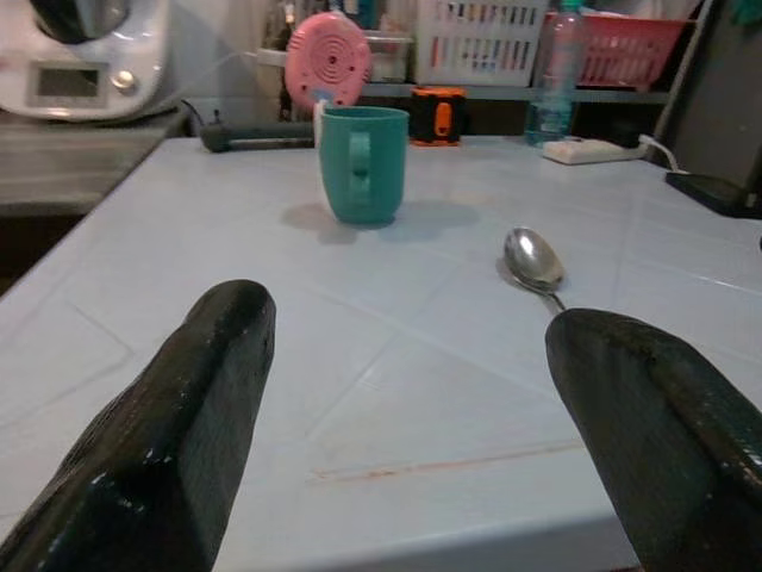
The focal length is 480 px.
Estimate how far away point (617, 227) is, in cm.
47.6
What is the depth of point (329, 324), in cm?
29.1
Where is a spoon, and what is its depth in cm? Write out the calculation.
Position in the image: (532, 262)
Edges: (508, 232), (555, 291)
Span in pixels = sqrt((555 - 508)^2 + (291 - 232)^2) = 75 px
Physical span: about 5.9 cm
Depth = focal length * physical span / span in pixels = 480 * 5.9 / 75 = 37.8 cm
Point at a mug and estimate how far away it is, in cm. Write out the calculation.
Position in the image: (363, 140)
Edges: (320, 165), (404, 165)
Span in pixels = 404 - 320 = 84 px
Physical span: about 7.1 cm
Depth = focal length * physical span / span in pixels = 480 * 7.1 / 84 = 40.6 cm
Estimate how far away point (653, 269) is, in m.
0.39
